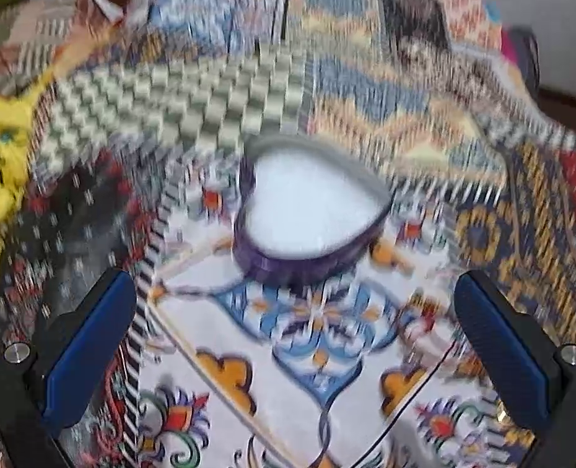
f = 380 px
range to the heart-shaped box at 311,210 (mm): 230
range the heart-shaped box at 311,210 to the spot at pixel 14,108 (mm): 380
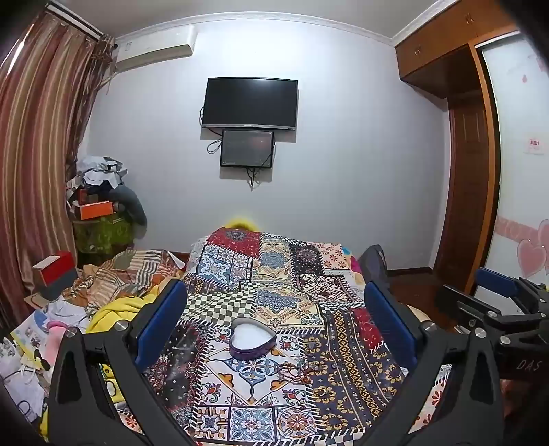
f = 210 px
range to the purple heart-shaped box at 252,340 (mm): 384
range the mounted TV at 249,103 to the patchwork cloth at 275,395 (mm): 1676
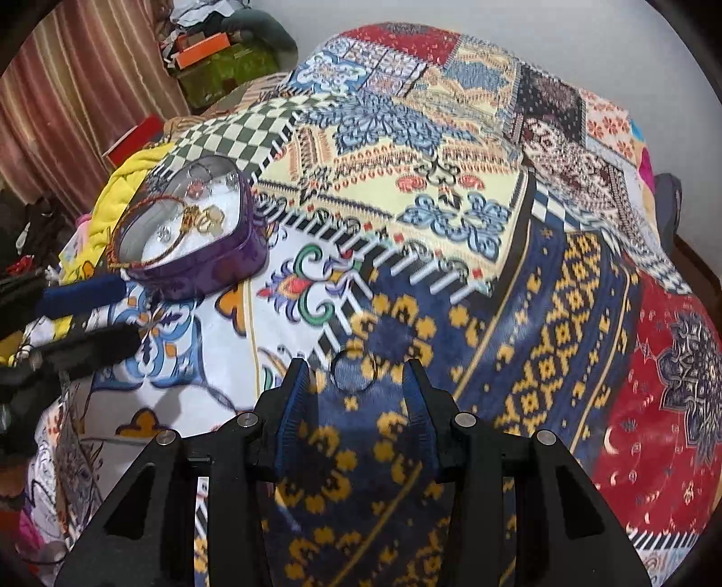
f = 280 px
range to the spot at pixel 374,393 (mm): 119
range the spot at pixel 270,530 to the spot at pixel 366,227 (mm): 151
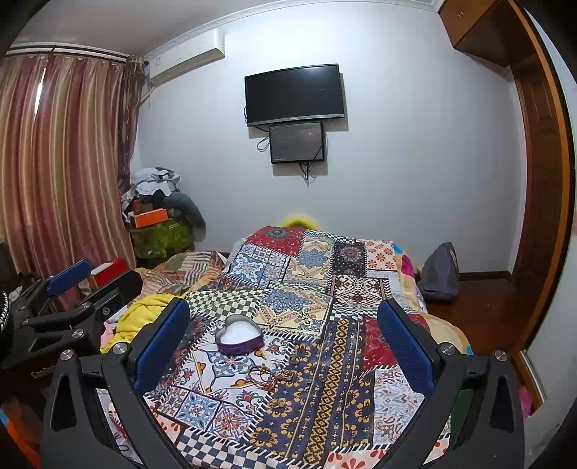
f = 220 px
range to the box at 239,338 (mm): 434
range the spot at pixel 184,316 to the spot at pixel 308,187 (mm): 1604
